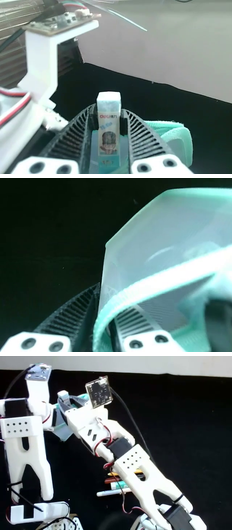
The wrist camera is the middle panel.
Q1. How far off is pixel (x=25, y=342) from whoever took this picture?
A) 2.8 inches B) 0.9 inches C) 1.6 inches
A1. A) 2.8 inches

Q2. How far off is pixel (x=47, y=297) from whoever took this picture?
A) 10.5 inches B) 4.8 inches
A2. A) 10.5 inches

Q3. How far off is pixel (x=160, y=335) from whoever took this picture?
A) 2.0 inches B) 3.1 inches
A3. B) 3.1 inches

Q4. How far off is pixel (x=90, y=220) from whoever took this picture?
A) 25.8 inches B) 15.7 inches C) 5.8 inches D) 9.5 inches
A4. D) 9.5 inches

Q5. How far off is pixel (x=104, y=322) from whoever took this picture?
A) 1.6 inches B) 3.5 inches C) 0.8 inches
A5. B) 3.5 inches

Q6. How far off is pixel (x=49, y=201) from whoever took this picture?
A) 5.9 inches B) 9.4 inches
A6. B) 9.4 inches

